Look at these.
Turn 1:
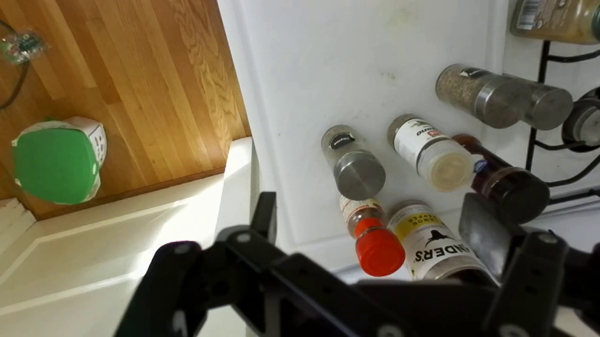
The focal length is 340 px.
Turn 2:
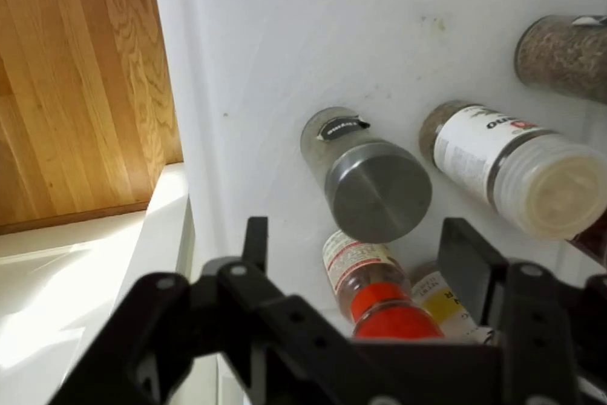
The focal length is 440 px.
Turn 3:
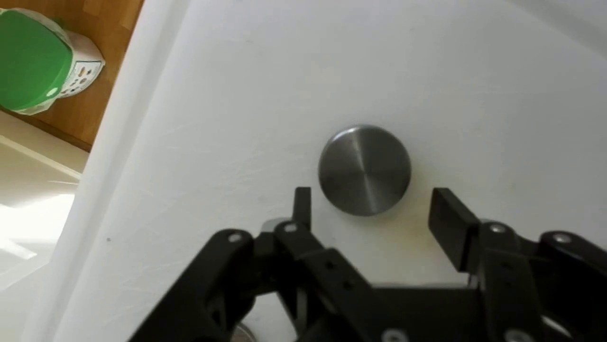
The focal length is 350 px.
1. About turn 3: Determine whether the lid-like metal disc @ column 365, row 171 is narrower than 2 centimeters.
no
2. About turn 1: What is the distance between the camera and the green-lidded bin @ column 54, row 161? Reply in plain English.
Estimated at 111.5 centimeters.
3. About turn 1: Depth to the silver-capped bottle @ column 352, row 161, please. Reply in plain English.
30.4 centimeters.
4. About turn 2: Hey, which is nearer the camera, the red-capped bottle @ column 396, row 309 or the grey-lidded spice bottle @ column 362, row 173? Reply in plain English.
The grey-lidded spice bottle is nearer.
